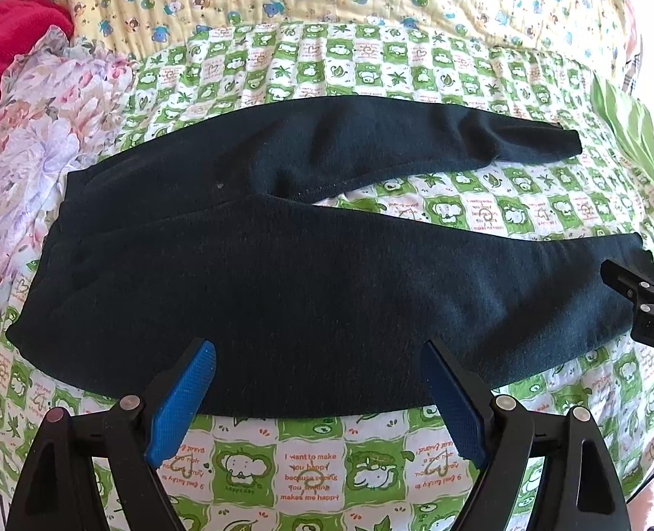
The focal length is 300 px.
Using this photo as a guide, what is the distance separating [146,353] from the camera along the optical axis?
0.167 meters

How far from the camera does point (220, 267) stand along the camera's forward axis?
8.08 inches

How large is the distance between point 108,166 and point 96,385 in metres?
0.252

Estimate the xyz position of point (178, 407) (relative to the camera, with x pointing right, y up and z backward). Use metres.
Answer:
(-0.045, -0.043, -0.075)

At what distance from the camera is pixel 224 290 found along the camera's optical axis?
0.646ft

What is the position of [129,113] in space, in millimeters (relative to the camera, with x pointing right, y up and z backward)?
(-307, 237, -343)

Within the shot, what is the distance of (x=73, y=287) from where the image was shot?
0.628ft

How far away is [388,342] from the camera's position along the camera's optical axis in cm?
18.4

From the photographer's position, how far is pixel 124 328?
17.4 cm

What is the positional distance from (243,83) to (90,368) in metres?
0.383

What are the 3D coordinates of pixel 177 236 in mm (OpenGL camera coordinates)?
(-121, 24, -219)

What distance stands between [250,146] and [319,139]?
0.071 m

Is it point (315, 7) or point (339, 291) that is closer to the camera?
point (339, 291)

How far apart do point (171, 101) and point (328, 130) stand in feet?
0.823

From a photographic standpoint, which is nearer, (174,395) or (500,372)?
(174,395)

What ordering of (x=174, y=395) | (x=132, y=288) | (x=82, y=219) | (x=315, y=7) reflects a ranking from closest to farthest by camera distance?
(x=174, y=395) < (x=132, y=288) < (x=82, y=219) < (x=315, y=7)

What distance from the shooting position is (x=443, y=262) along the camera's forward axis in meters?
0.217

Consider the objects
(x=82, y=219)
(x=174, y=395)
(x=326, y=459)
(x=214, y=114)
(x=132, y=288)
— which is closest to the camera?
(x=174, y=395)

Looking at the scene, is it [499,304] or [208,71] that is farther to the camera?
[208,71]

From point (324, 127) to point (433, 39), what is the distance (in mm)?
287

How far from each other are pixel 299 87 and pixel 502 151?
26.0 centimetres

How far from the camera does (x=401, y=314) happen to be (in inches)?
7.63

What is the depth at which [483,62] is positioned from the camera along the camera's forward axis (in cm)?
35.8
